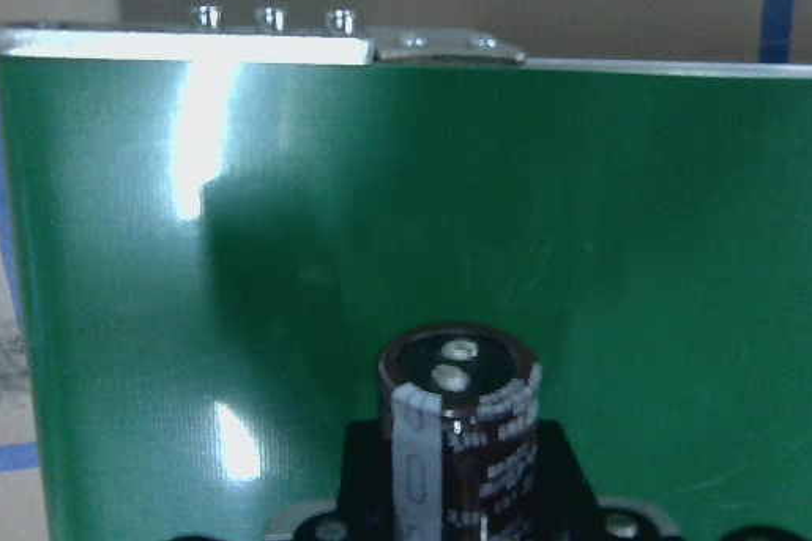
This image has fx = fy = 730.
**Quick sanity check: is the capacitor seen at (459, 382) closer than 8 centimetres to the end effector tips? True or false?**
true

